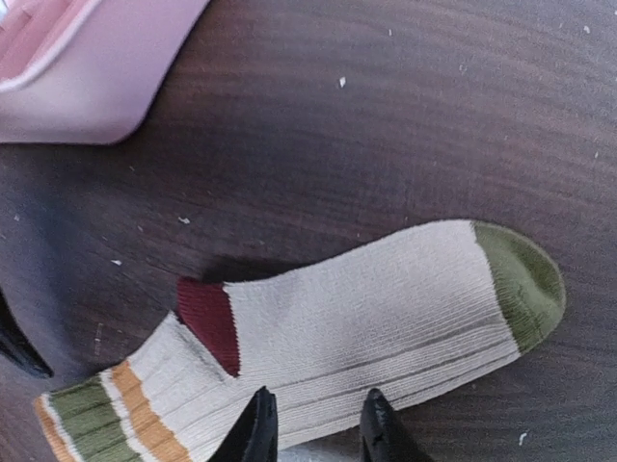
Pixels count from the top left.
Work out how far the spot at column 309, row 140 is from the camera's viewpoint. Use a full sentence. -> The estimated depth of the spot at column 309, row 140 from the camera is 16.1 centimetres.
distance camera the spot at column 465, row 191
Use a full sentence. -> By my estimate, the spot at column 465, row 191 is 14.5 centimetres from the camera.
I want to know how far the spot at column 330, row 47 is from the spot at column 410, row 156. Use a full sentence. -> As the crow flies, the spot at column 330, row 47 to the spot at column 410, row 156 is 8.8 centimetres.
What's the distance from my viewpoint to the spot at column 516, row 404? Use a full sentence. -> The spot at column 516, row 404 is at a depth of 11.5 centimetres.
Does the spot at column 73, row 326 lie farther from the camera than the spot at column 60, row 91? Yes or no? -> yes
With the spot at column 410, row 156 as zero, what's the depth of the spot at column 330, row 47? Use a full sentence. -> Behind the spot at column 410, row 156, at a greater camera distance, sits the spot at column 330, row 47, by 2.5 centimetres.
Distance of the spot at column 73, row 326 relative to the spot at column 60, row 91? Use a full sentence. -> In the real scene, the spot at column 60, row 91 and the spot at column 73, row 326 are separated by 12.9 centimetres, point to point.
